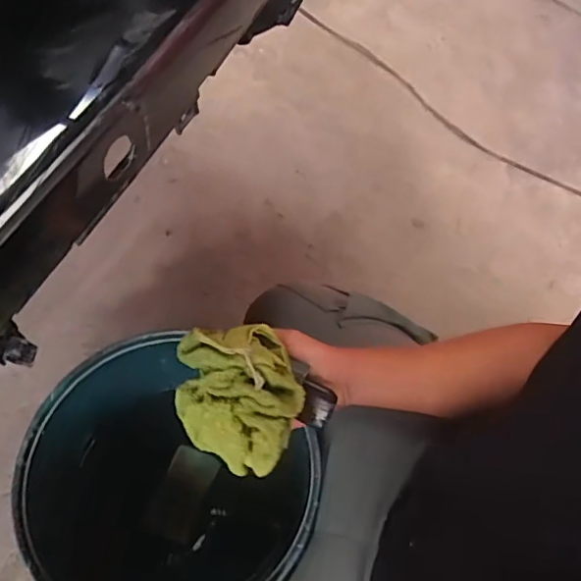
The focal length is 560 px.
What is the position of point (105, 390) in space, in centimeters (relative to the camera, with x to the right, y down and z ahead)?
(-23.2, 12.5, 70.1)

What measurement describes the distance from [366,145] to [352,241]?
0.285 m

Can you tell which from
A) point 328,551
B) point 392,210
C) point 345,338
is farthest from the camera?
point 392,210

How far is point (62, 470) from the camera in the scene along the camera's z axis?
671 millimetres

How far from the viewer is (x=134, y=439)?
71.1 cm

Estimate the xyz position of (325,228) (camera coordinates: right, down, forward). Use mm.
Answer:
(71, -126, 1132)

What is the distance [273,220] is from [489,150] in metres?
0.550

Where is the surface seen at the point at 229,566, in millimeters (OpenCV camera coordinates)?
(-76, 344, 695)

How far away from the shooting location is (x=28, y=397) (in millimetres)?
882

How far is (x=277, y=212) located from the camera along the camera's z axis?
112.7 cm

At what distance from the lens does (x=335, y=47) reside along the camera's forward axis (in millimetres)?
1401

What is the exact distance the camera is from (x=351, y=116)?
1.318 meters

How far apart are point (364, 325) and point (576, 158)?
92.1 centimetres

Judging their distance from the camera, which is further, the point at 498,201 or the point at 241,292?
the point at 498,201

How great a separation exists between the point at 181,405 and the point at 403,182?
83.9 cm

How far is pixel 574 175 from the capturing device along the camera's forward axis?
4.168ft

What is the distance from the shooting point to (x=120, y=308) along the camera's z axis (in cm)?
101.2

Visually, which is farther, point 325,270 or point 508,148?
point 508,148

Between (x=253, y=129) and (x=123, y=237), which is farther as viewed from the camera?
(x=253, y=129)

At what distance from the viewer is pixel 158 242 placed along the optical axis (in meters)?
1.059

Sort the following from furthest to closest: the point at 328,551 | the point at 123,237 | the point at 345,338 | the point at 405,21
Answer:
the point at 405,21, the point at 123,237, the point at 345,338, the point at 328,551

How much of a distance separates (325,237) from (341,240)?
0.107ft

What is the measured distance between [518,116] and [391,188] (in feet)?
1.317
